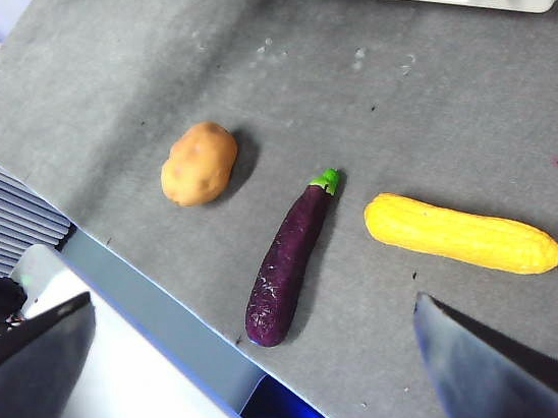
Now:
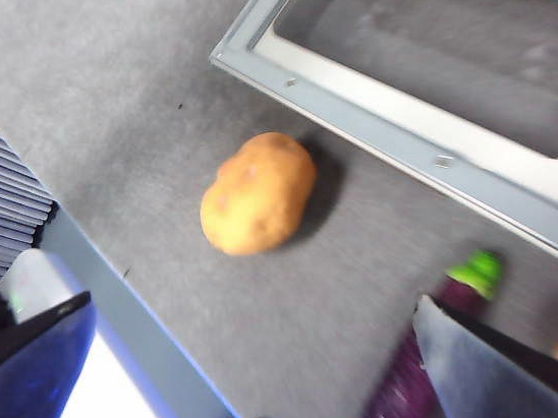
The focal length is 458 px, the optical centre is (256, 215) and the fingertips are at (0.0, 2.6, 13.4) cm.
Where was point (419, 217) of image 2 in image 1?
[296, 161]
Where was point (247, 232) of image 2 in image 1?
[196, 189]
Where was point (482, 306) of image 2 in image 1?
[329, 201]
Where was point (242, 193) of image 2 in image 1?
[191, 163]
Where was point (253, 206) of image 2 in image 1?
[198, 171]
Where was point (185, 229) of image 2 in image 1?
[149, 202]
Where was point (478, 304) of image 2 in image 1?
[326, 200]
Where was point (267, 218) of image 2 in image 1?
[209, 178]
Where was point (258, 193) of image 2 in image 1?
[202, 163]
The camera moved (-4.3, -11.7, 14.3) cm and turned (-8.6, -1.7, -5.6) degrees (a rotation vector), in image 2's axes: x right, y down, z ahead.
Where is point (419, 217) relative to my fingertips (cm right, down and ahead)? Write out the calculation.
Same point in image 1: (296, 161)
Lens distortion: small
Corrected for the turn = (296, 161) rotated by (8.6, 1.7, 5.6) degrees = (320, 94)
Parallax in y = 94 − 217 = -123 px
Pixels from centre = 94 − 215 = -121 px
Depth = (focal length × move down − pixels from centre × move ahead) / parallax = (458 × (-11.7) − (-121) × 14.3) / (-123) = (-5358.6 − (-1730.3)) / (-123) = -3628.3 / (-123) = 29.5 cm
Right of the camera = (x − centre x) × depth / focal length = (419 − 256) × 29.5 / 458 = 10.5 cm
Down from the camera = (y − centre y) × depth / focal length = (217 − 215) × 29.5 / 458 = 0.1 cm
Offset = (right, down, depth) − fingertips = (10.5, 0.1, 29.5) − (0.0, 2.6, 13.4) = (10.5, -2.5, 16.1) cm
Between the fingers? no
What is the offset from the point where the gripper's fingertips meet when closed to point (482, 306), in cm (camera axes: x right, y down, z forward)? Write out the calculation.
Same point in image 1: (329, 201)
Lens distortion: small
Corrected for the turn = (329, 201) rotated by (8.6, 1.7, 5.6) degrees = (349, 139)
Parallax in y = 139 − 306 = -167 px
Pixels from centre = 139 − 215 = -76 px
Depth = (focal length × move down − pixels from centre × move ahead) / parallax = (458 × (-11.7) − (-76) × 14.3) / (-167) = (-5358.6 − (-1086.8)) / (-167) = -4271.8 / (-167) = 25.6 cm
Right of the camera = (x − centre x) × depth / focal length = (482 − 256) × 25.6 / 458 = 12.6 cm
Down from the camera = (y − centre y) × depth / focal length = (306 − 215) × 25.6 / 458 = 5.1 cm
Offset = (right, down, depth) − fingertips = (12.6, 5.1, 25.6) − (0.0, 2.6, 13.4) = (12.6, 2.5, 12.2) cm
Between the fingers? no
